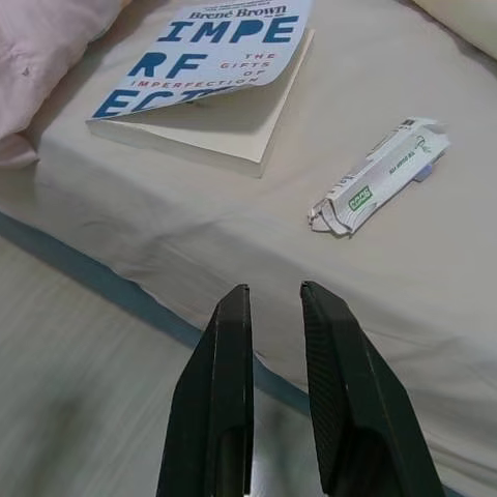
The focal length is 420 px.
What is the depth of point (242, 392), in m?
0.07
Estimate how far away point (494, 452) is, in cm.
28.2
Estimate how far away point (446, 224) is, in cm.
29.1
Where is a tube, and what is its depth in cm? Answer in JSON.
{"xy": [378, 176], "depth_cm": 29.6}
